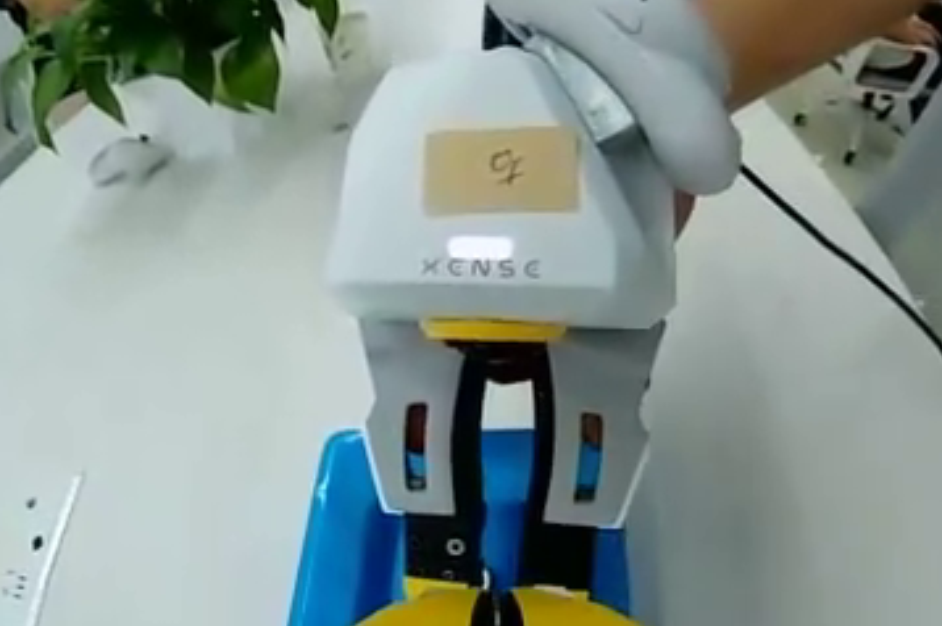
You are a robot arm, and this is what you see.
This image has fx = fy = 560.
> What's the biggest dimension of the small beige label at (x=514, y=167), in centimetres? Digits only.
2.5
> Find the depth of the blue container at (x=351, y=579). Use centimetres. Digits only.
22.0
> Estimate the true distance between the small beige label at (x=514, y=167) and the blue container at (x=351, y=579). Use centimetres. Digits only.
19.8
